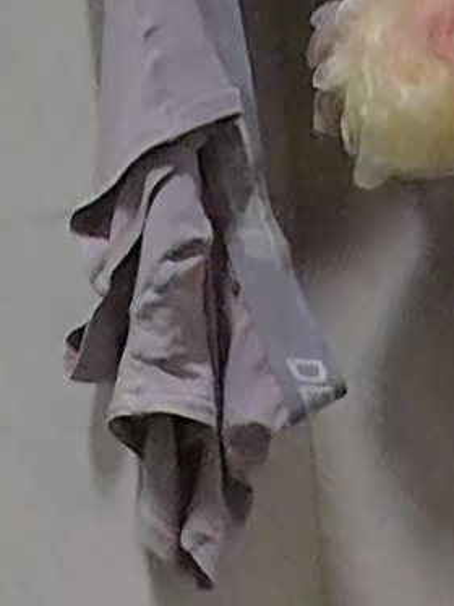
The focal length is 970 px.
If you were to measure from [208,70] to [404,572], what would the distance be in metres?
0.421

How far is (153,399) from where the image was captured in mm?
508

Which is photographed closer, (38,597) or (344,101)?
(344,101)

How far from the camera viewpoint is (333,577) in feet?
2.462

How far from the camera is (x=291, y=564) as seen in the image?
0.753 m

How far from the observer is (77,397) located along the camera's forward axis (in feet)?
1.930

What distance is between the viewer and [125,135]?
525mm

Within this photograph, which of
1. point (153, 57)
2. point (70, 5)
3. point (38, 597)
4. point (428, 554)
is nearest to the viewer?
point (153, 57)

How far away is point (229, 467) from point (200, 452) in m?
0.026

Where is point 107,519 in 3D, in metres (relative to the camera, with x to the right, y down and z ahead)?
(-0.074, 0.135, 0.594)

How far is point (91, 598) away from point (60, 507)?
62mm

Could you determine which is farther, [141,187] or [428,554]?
[428,554]

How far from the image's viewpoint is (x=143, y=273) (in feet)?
1.668

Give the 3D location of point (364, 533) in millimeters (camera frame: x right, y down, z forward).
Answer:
(106, 179, 745)

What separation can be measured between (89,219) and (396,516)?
0.359 meters

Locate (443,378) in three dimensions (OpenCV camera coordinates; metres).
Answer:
(0.167, 0.059, 0.758)

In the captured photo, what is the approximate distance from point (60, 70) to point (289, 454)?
1.128ft

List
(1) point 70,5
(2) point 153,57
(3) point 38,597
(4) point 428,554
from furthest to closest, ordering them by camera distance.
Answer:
(4) point 428,554, (3) point 38,597, (1) point 70,5, (2) point 153,57

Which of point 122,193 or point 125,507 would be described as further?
point 125,507

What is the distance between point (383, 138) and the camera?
513 mm

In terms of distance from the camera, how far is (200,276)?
0.513 metres

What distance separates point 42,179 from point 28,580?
27.4 centimetres

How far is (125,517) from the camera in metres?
0.581
